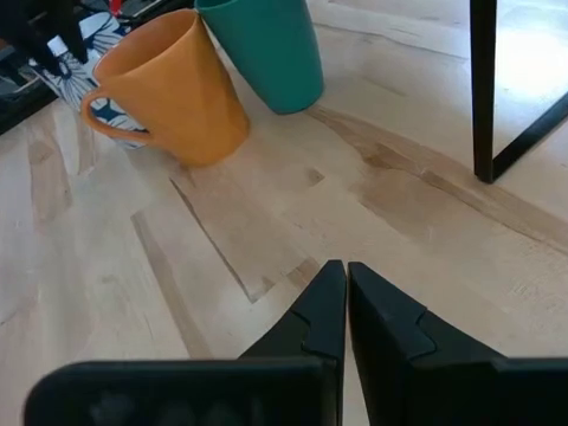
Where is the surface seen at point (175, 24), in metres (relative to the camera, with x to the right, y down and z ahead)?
(-0.084, -0.147, 0.308)

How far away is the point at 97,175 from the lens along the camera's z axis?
405mm

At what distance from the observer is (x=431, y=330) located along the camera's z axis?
67mm

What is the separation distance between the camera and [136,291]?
10.77 inches

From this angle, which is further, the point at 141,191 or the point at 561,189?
the point at 141,191

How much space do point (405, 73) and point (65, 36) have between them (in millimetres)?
248

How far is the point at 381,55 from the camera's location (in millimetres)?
334

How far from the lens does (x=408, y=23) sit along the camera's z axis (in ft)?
1.146

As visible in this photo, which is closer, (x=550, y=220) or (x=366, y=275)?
(x=366, y=275)

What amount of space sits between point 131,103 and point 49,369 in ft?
0.608

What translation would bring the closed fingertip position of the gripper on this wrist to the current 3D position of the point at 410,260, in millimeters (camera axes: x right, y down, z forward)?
(47, 7, 92)

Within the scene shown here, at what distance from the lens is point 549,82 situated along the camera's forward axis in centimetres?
23.4

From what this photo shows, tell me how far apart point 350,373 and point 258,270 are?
87 mm

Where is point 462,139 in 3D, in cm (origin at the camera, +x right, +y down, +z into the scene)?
(11.3, -4.7, 23.6)

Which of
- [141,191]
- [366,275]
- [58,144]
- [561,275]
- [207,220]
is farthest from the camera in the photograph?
[58,144]

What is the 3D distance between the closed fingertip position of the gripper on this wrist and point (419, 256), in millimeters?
105

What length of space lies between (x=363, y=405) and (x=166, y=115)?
0.758 feet

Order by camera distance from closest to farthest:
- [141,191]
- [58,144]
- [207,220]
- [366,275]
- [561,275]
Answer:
[366,275]
[561,275]
[207,220]
[141,191]
[58,144]

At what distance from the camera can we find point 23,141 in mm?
561

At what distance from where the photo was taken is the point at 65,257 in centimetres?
33.6

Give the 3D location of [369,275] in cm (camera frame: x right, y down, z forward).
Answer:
(2.1, 1.5, 9.4)

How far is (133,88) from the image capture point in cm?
26.9

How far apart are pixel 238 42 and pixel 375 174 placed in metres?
0.138

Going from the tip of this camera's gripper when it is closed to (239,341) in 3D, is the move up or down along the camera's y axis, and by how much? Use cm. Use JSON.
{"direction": "down", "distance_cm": 5.2}

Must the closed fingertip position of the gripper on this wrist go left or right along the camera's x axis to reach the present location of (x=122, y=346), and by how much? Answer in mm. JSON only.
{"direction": "left", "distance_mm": 120}

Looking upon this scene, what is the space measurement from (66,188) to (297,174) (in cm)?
26.8
